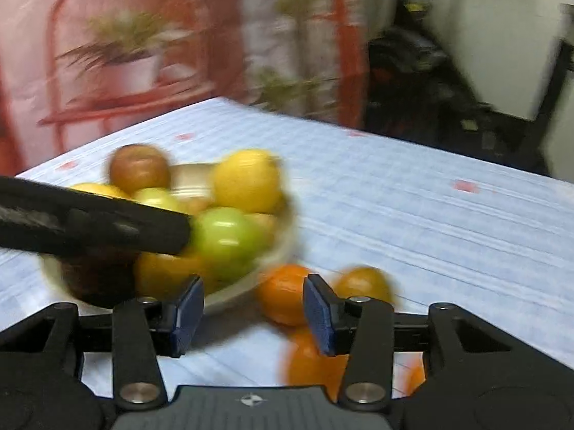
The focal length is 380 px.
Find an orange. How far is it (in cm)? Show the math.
Location: (281, 294)
Edge pixels: (279, 325), (285, 264)
Size in the image = sqrt((285 - 279)**2 + (325 - 264)**2) = 61 px
True size ~ 3.5 cm
Depth = focal length * true size / size in the image = 380 * 3.5 / 61 = 21.8 cm
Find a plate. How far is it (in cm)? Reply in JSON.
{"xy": [281, 250], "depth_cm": 23.5}
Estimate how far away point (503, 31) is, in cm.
97.9
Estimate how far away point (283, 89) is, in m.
1.08
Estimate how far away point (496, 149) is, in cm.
85.3
